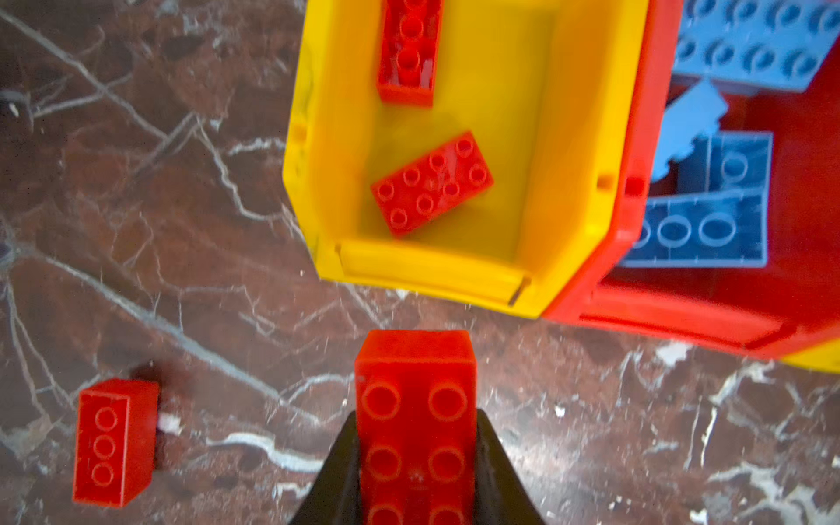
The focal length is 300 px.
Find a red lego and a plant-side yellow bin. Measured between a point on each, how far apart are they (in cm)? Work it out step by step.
Red lego: at (415, 369), depth ≈ 7.4 cm
Plant-side yellow bin: at (538, 62), depth ≈ 17.8 cm
Difference in the image plane ≈ 15.6 cm
Depth difference = 17.8 - 7.4 = 10.4 cm
Straight-line distance = √(difference in the image plane² + depth difference²) = √(15.6² + 10.4²) = 18.7 cm
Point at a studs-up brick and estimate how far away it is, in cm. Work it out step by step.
Pixel: (447, 176)
Edge pixels: (382, 212), (483, 157)
Size in the image = √((483 - 382)² + (212 - 157)²) = 115 px
Physical size ≈ 6.3 cm
Depth = focal length · physical size / size in the image = 300 · 6.3 / 115 = 16.4 cm
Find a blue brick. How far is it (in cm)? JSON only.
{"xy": [754, 42], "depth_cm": 13.6}
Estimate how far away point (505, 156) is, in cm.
18.1
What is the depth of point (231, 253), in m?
0.19
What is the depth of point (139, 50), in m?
0.19
